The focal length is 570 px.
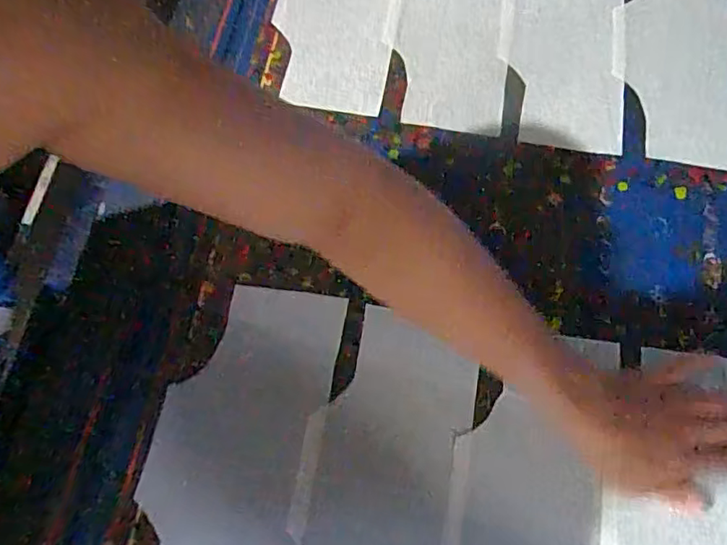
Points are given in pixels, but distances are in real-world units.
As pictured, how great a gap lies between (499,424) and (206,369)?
9.90 inches

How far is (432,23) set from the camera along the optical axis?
0.615 meters

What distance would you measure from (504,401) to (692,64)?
425mm

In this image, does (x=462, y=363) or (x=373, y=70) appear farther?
(x=373, y=70)

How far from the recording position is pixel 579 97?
572mm

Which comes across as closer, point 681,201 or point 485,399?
point 485,399

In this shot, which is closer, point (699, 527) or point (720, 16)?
point (699, 527)

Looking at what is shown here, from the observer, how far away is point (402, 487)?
0.478m

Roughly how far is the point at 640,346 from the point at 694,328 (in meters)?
0.055

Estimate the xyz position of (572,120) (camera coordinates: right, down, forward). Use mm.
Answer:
(215, -156, 563)

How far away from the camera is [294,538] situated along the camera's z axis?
470 millimetres

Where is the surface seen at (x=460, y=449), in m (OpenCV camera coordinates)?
(0.081, 0.146, 0.477)

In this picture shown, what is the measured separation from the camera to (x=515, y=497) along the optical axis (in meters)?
0.461

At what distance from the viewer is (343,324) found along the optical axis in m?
0.511

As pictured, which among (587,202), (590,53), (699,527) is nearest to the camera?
(699,527)

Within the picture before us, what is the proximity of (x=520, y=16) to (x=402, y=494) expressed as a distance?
0.501m

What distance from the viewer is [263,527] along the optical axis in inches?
18.73

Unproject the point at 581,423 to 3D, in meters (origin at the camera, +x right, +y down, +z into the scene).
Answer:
(0.178, 0.123, 0.460)

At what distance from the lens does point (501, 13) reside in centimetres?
61.0

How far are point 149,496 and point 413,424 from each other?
0.705ft

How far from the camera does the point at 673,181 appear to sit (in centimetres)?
54.4

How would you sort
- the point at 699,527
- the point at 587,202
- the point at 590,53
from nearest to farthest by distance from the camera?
the point at 699,527, the point at 587,202, the point at 590,53

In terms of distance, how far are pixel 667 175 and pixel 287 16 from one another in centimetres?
43.8
